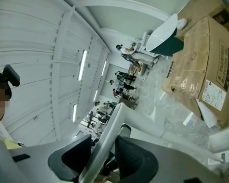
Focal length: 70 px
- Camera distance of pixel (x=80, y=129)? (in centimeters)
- approx. 649.0cm
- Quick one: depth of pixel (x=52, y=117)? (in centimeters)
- approx. 203.8cm
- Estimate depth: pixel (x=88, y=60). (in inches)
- approx. 129.5in
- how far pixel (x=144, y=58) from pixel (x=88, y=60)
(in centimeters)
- approx. 241.9cm
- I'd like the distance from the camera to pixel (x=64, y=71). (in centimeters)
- approx. 208.4cm
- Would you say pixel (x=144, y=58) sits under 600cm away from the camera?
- yes
